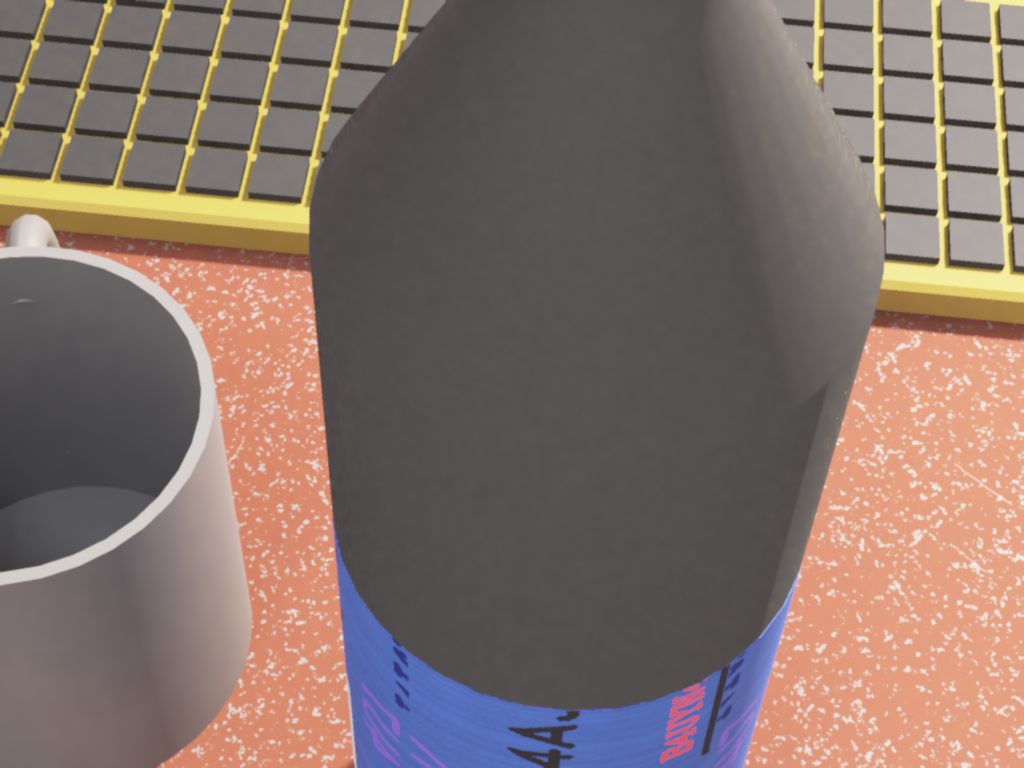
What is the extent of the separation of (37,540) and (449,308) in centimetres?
28.9

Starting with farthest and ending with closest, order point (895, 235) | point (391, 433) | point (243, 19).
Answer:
1. point (243, 19)
2. point (895, 235)
3. point (391, 433)

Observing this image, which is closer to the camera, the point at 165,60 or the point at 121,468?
the point at 121,468

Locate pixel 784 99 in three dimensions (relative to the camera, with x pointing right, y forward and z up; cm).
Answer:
(3.7, 26.5, 3.8)

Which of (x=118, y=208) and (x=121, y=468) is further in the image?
(x=118, y=208)

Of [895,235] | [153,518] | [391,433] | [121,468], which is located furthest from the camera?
[895,235]

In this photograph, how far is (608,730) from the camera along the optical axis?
1.129 feet

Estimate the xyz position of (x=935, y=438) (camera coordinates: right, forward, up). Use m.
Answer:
(0.121, 0.560, -0.016)

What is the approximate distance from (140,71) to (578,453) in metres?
0.377

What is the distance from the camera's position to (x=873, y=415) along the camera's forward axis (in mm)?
565

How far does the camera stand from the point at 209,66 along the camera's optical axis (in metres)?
0.619

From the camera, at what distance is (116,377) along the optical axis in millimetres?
493

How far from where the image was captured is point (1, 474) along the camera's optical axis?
522 millimetres

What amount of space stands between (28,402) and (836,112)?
266mm

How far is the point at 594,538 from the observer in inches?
11.44

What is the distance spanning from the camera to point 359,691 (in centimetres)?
38.6

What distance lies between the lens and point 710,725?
1.185 ft

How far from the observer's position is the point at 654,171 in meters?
0.255

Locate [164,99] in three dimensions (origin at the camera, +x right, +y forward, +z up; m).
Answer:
(-0.107, 0.606, 0.088)

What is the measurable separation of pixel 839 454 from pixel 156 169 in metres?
0.219

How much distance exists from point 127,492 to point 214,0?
180 millimetres

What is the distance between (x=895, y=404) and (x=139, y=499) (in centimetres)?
21.6
